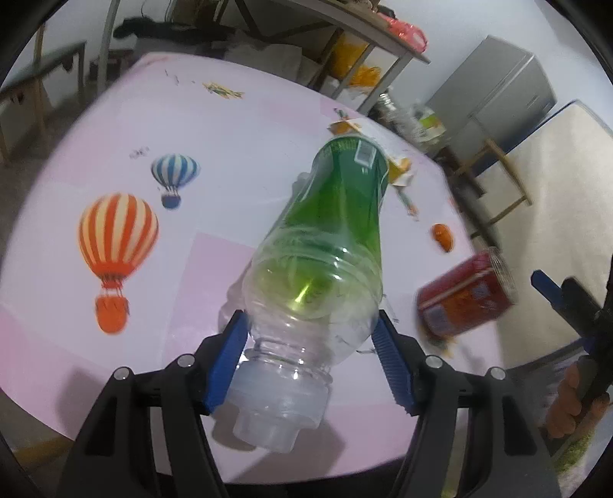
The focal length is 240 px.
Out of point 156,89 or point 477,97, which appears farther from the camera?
point 477,97

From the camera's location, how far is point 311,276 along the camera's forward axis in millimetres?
106

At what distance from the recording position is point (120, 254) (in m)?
0.12

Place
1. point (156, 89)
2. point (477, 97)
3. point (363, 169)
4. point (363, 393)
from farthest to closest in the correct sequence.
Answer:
point (477, 97) → point (156, 89) → point (363, 169) → point (363, 393)

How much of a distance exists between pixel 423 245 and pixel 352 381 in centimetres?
22.1

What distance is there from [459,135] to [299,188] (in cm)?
180.2

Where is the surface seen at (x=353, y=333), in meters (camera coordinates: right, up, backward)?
(0.022, -0.036, -0.106)

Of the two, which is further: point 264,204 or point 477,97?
point 477,97

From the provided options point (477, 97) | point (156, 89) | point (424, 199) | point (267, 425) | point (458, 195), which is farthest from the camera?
point (477, 97)

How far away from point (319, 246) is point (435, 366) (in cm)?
7.6

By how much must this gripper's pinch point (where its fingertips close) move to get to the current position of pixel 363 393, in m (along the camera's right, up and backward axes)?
(0.041, -0.064, -0.019)

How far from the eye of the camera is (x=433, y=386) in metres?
0.06

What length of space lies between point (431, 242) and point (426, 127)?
171.0cm

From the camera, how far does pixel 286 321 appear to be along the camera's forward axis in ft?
0.34

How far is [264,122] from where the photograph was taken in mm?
267

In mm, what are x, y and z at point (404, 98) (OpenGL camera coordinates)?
(883, 1460, -1648)

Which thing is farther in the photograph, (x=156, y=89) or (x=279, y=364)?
(x=156, y=89)

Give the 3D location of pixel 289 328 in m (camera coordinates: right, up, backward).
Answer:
(-0.008, -0.031, -0.102)

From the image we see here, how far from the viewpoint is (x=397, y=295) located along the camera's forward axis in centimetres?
21.8

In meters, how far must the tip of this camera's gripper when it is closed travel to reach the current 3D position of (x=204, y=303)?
0.06

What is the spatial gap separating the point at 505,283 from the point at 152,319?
0.27m

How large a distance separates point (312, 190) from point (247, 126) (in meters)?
0.16

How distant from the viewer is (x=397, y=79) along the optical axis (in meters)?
1.50

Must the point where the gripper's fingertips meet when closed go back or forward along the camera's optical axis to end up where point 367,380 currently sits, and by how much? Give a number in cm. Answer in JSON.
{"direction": "forward", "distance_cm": 2.6}

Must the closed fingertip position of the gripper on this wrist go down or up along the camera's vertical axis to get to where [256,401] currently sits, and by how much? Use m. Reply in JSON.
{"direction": "down", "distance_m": 0.025}

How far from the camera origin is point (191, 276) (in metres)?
0.14

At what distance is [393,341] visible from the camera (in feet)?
0.30
